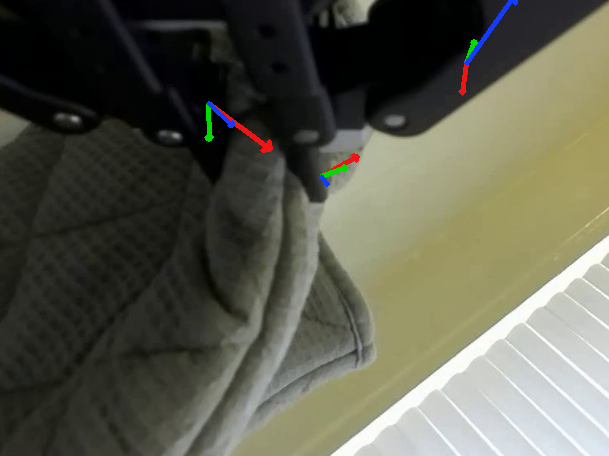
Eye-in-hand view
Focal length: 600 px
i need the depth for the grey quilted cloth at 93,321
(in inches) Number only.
5.9
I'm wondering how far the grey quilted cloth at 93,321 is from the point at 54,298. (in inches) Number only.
0.5
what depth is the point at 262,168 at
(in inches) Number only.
5.5
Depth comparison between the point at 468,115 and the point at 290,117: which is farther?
point at 468,115
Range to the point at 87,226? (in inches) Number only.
6.4
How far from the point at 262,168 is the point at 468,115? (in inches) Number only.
12.8
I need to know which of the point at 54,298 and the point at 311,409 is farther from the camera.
point at 311,409
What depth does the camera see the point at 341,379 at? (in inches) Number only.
17.4
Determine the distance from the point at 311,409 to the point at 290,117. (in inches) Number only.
13.8
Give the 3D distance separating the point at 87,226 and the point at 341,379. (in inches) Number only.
12.2
